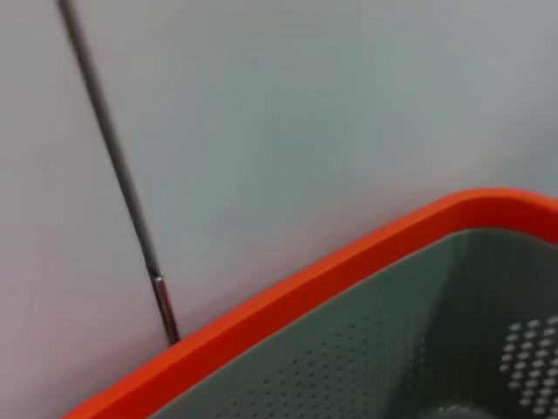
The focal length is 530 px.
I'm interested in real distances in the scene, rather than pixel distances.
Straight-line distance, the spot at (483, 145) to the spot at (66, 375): 28.5 cm.
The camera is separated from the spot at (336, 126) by 27.3 cm.
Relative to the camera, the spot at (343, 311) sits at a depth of 30.0 cm.
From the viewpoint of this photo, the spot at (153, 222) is 23.7 cm away.
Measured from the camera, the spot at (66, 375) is 24.9 cm away.
